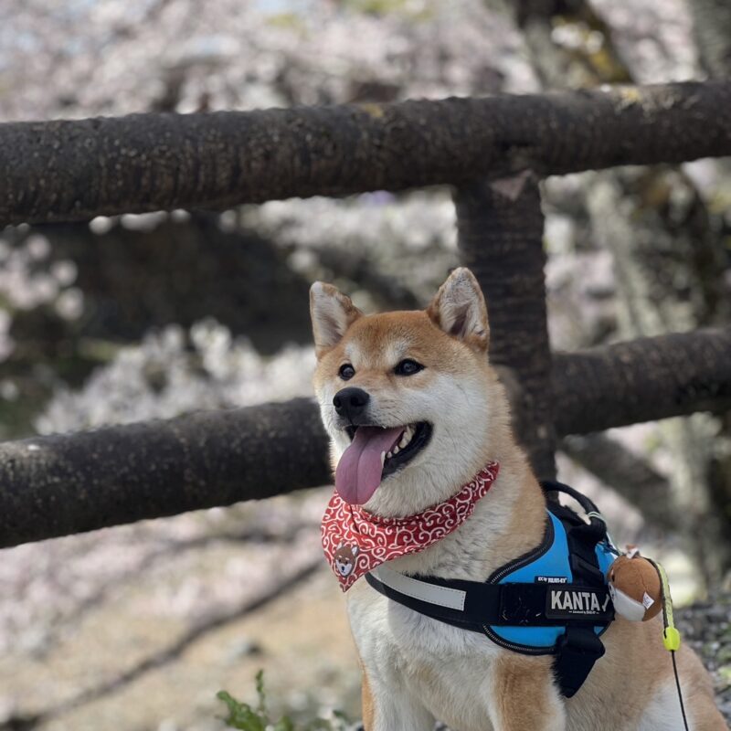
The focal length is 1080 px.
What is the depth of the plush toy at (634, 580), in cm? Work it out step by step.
Edges: (634, 549), (634, 621)
True size ≈ 16.9 cm
Apparent size = 621 - 549 = 72 px
Depth = focal length * true size / apparent size = 1080 * 16.9 / 72 = 253.5 cm
